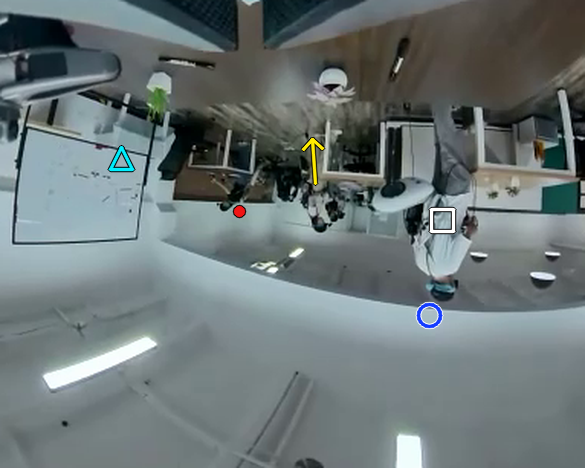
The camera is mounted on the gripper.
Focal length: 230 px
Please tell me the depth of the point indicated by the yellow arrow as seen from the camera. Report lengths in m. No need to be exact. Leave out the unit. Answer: 3.2
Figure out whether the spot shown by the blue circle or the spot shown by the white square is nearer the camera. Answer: spot shown by the white square
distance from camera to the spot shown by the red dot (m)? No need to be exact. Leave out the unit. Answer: 5.2
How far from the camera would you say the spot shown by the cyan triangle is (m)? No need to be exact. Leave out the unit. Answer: 1.7
